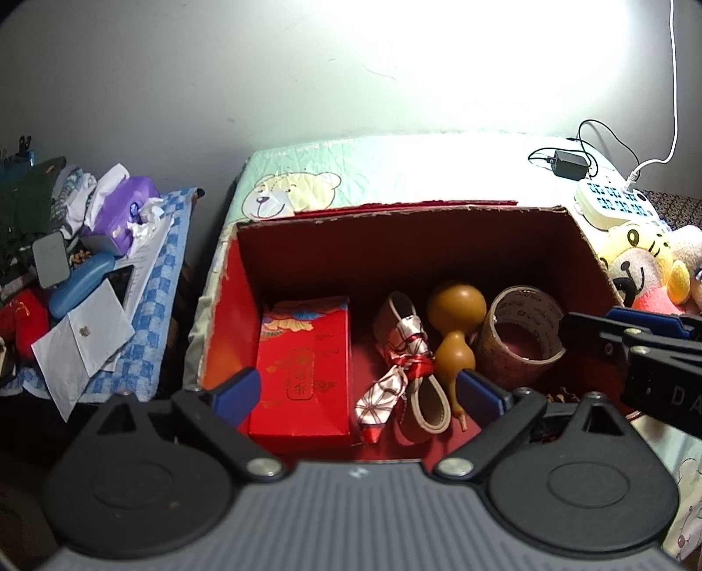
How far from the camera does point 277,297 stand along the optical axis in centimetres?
30.8

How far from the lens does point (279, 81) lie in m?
0.479

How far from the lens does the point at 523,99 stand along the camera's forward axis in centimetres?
52.6

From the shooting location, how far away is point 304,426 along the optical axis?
0.232 meters

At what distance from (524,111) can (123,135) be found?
2.787 ft

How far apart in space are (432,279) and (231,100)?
49.9 centimetres

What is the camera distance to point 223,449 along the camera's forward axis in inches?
2.47

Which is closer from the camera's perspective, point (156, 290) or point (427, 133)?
point (156, 290)

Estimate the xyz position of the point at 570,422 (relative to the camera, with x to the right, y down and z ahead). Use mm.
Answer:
(55, 35, 69)

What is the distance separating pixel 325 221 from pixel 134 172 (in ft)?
2.029

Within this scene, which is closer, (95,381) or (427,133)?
(95,381)

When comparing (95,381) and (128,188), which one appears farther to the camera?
(128,188)

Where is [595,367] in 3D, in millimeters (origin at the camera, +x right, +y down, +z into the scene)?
(194, 63, 218)

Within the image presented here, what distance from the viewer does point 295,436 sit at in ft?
0.749

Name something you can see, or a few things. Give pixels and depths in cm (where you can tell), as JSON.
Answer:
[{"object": "small pine cone", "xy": [558, 397]}, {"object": "brown gourd", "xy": [456, 325], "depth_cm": 28.8}, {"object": "patterned ribbon", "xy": [406, 356], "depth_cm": 26.3}, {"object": "open red cardboard box", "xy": [227, 308], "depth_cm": 22.0}, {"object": "red gift packet", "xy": [302, 364], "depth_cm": 26.5}]

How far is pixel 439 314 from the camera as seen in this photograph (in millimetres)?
294

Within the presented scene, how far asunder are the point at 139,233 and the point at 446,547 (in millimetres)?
594

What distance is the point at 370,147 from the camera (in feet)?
1.836
